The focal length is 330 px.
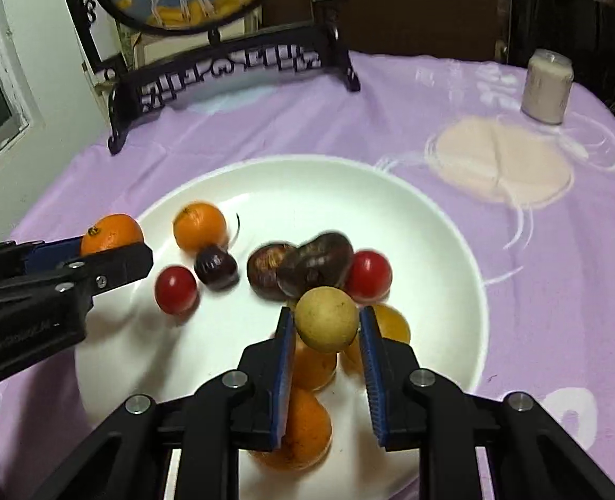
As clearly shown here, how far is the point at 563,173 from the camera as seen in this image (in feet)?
0.81

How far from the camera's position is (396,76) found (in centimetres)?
43.8

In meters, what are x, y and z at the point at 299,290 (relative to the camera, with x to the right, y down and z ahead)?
(-0.004, 0.021, 0.169)

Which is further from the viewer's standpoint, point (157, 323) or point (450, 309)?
point (157, 323)

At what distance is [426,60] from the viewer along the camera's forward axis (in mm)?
475

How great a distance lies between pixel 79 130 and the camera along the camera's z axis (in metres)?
1.07

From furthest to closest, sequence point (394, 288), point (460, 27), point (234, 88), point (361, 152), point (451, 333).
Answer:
point (460, 27), point (234, 88), point (361, 152), point (394, 288), point (451, 333)

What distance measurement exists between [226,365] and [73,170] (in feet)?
1.45

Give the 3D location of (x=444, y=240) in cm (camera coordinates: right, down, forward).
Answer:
(8.4, -0.5, 18.8)

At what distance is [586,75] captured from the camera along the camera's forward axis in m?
0.65

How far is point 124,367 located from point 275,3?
118.2cm

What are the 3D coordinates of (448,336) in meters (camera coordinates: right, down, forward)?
(0.075, 0.047, 0.159)

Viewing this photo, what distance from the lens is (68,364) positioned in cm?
19.2

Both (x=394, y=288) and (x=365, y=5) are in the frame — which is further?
(x=365, y=5)

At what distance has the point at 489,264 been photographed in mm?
205

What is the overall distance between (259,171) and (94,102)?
134.6 centimetres

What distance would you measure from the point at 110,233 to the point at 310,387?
0.13m

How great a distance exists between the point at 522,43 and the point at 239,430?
114.1 centimetres

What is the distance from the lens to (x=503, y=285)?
0.628 ft

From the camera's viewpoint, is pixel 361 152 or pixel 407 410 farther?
pixel 361 152

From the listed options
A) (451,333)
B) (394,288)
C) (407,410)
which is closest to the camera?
(407,410)

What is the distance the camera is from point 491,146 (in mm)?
290

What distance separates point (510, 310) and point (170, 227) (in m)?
0.26
